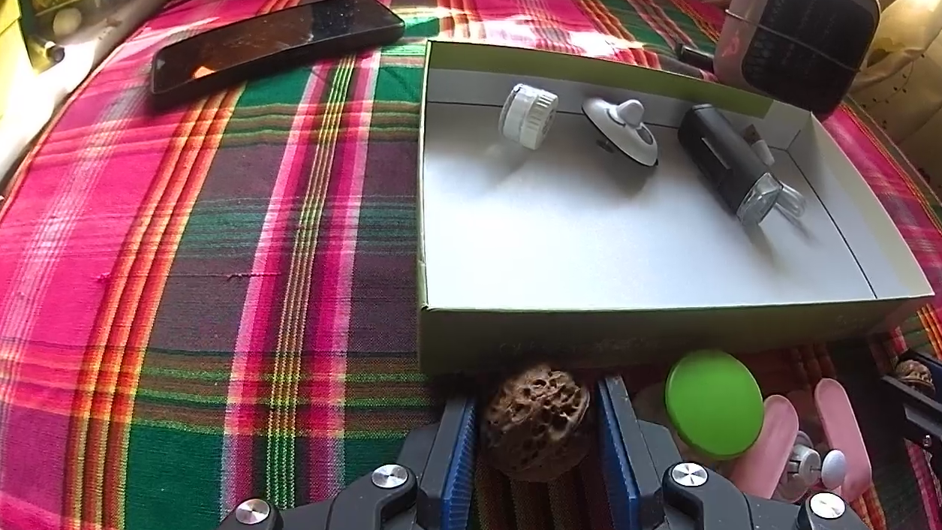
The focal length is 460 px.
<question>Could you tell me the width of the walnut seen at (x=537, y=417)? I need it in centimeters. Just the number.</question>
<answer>2.7</answer>
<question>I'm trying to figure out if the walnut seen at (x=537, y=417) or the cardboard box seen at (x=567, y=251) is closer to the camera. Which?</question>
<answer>walnut</answer>
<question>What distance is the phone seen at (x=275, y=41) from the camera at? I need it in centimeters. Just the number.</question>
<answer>21.4</answer>
